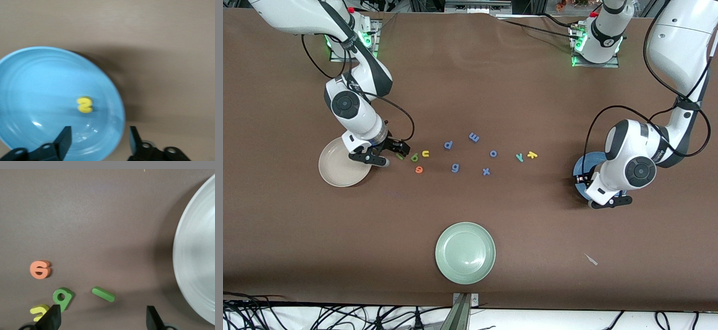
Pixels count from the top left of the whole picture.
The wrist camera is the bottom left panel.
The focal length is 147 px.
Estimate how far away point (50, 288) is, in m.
0.21
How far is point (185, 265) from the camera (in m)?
0.18
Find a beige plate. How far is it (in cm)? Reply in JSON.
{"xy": [204, 259], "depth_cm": 18.0}
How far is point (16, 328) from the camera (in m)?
0.22
